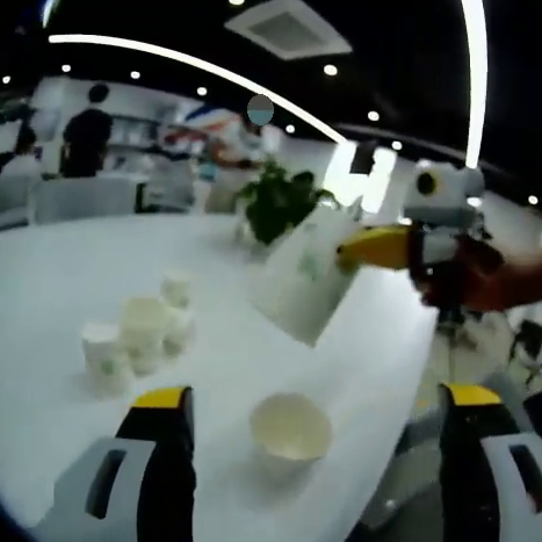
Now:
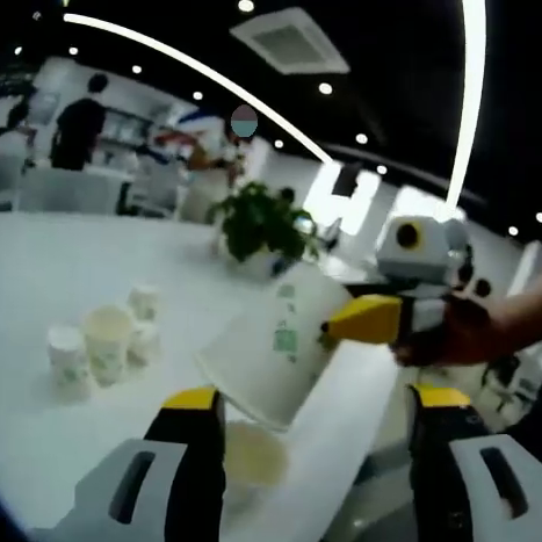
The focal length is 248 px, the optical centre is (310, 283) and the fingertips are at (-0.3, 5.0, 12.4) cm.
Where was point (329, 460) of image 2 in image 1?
[368, 431]
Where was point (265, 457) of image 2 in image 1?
[306, 428]
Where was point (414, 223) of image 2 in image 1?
[431, 172]
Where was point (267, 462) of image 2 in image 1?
[308, 433]
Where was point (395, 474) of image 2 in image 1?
[430, 446]
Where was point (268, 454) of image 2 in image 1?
[309, 424]
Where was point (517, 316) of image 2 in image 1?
[533, 264]
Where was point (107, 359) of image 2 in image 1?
[144, 349]
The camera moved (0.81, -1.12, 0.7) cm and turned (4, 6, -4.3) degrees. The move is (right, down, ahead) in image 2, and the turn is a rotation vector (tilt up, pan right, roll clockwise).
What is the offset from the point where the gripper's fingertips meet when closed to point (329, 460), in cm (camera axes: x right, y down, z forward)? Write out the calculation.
Same point in image 1: (368, 431)
Lens distortion: too large to triangulate
Estimated depth ≈ 27.7 cm
Right of the camera ≈ 2.6 cm
Down from the camera ≈ 24.4 cm
From the fingertips = (right, down, depth) − fingertips = (2.6, 24.4, 27.7) − (-0.3, 5.0, 12.4) = (2.9, 19.4, 15.3) cm
If I closed now, would that point be between the fingertips? no
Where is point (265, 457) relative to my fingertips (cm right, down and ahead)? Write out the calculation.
Same point in image 1: (306, 428)
Lens distortion: too large to triangulate
Estimated depth ≈ 17.1 cm
Right of the camera ≈ -3.9 cm
Down from the camera ≈ 15.0 cm
From the fingertips = (right, down, depth) − fingertips = (-3.9, 15.0, 17.1) − (-0.3, 5.0, 12.4) = (-3.6, 10.0, 4.7) cm
If I closed now, would that point be between the fingertips? no
